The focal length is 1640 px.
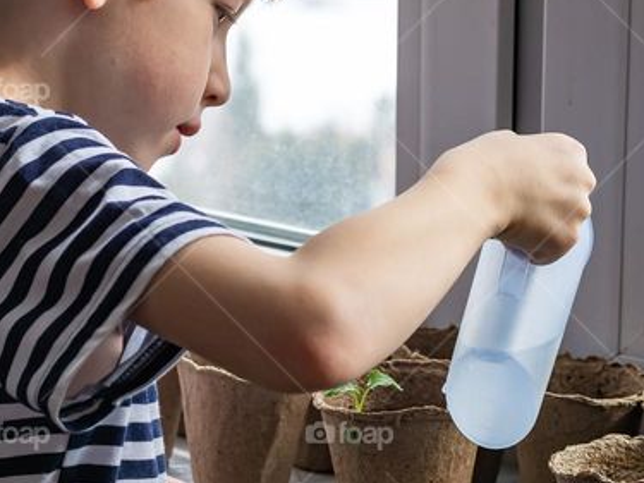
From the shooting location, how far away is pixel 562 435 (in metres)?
1.12

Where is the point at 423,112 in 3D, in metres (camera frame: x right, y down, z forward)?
(0.08, -0.10, 1.29)

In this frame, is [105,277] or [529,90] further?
[529,90]

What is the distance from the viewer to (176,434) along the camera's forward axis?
1.32 metres

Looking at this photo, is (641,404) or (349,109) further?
(349,109)

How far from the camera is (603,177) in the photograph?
1216 millimetres

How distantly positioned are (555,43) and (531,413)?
0.97 ft

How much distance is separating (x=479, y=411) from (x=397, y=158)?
0.31 meters

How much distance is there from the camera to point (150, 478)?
93cm

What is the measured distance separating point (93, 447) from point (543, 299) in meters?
0.30

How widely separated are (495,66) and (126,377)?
1.81ft

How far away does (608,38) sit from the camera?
118 centimetres

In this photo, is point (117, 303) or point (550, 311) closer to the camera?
point (117, 303)

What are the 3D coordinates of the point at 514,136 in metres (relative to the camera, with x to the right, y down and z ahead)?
(0.10, -0.05, 0.85)

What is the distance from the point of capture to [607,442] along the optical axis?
1.06 metres

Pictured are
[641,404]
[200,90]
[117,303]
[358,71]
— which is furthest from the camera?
[358,71]

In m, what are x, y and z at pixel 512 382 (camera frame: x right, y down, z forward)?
(0.12, 0.09, 1.05)

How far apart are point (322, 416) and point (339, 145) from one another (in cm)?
34

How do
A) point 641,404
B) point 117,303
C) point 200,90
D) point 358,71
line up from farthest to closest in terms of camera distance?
1. point 358,71
2. point 641,404
3. point 200,90
4. point 117,303

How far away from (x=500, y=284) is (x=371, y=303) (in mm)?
287

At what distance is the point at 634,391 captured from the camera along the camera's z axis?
115 cm

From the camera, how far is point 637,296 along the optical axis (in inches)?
48.3

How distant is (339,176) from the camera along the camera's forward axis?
4.71 ft
